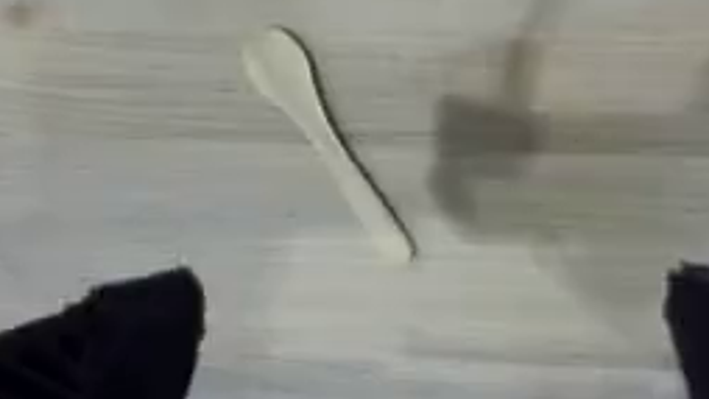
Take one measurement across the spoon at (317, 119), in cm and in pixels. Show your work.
Actual span ≈ 10.8 cm
Opposite edges: (255, 36), (414, 248)
Span in pixels = √((414 - 255)² + (248 - 36)²) = 265 px
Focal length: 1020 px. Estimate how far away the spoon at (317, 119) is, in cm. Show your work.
Depth = focal length × actual span / span in pixels = 1020 × 10.8 / 265 = 41.6 cm
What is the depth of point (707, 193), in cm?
40.0
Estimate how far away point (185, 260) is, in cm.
44.1
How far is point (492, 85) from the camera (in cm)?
40.4
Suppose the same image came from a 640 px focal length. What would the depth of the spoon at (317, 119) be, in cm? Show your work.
Depth = focal length × actual span / span in pixels = 640 × 10.8 / 265 = 26.1 cm
